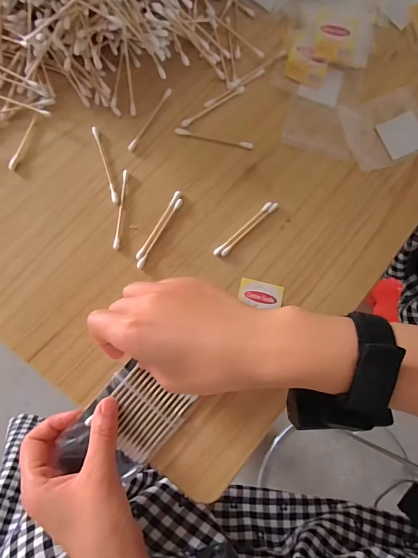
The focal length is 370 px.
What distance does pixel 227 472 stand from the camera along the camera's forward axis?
295mm

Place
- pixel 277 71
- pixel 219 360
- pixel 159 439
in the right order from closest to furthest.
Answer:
pixel 219 360, pixel 159 439, pixel 277 71

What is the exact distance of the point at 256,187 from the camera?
1.142 feet

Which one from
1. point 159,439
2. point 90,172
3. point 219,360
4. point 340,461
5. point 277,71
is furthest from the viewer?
point 340,461

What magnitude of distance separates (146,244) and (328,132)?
0.669 ft

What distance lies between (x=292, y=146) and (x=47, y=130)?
8.63 inches

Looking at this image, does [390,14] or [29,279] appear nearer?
[29,279]

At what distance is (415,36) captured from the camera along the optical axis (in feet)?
1.276

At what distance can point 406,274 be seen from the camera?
0.436 m

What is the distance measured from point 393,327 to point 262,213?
16.3cm

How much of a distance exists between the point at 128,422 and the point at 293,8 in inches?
16.23

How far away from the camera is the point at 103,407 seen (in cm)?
28.4

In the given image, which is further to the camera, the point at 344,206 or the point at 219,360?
the point at 344,206

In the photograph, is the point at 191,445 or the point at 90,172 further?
the point at 90,172

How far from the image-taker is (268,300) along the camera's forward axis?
327 mm

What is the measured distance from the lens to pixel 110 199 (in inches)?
13.06

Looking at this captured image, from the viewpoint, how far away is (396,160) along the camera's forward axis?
0.364 meters

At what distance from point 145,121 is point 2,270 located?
7.03 inches

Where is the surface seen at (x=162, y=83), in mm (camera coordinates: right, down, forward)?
(-42, -177, 357)

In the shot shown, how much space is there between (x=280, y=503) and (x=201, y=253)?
0.922 ft

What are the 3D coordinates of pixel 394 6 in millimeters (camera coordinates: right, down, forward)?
(189, -274, 395)

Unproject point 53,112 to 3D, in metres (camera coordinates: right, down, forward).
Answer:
(-0.135, -0.143, 0.342)

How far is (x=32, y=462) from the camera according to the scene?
27.2 centimetres
